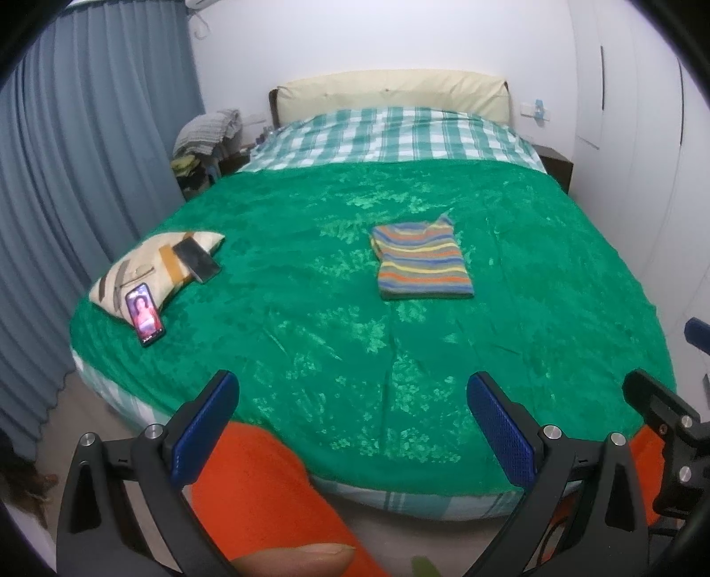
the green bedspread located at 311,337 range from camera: 470 mm
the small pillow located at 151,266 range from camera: 605 mm
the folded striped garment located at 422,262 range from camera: 564 mm
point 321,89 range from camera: 1518 mm
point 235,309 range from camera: 542 mm
